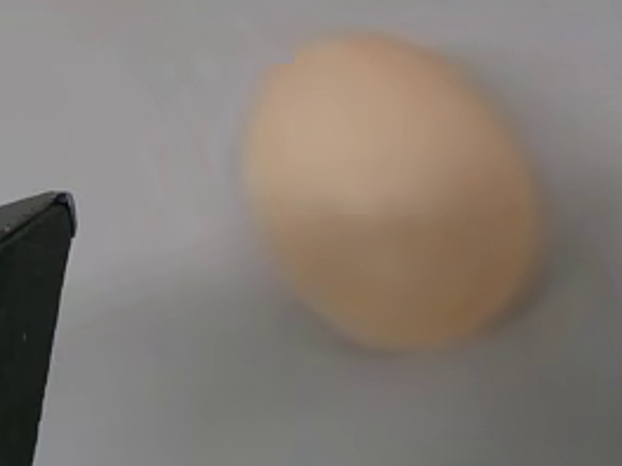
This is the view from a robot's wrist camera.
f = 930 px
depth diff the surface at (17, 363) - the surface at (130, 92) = -8.5 cm
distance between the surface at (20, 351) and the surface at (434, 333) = 6.3 cm
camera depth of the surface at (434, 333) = 12.9 cm
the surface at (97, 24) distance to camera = 17.3 cm
